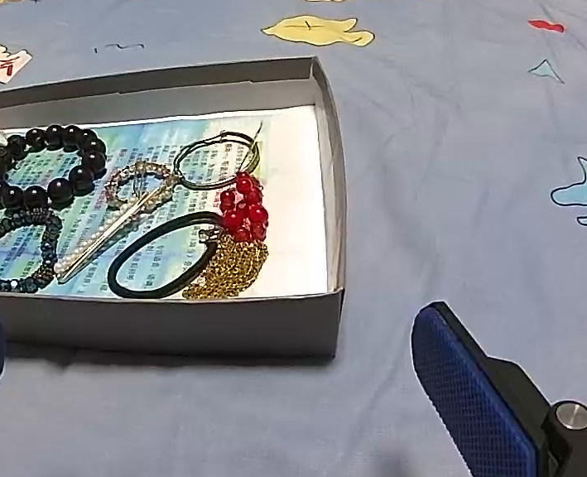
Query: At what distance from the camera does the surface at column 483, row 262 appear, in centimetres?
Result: About 21.8 centimetres from the camera.
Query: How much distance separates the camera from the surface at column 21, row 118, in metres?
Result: Approximately 0.322 metres.
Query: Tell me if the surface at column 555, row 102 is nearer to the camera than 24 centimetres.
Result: No.
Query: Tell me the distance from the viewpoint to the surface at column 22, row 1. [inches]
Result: Looks like 23.0 inches.
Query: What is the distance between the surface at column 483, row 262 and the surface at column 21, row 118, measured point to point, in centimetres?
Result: Around 31.3 centimetres, point to point.
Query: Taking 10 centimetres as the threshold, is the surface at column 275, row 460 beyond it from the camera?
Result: Yes.
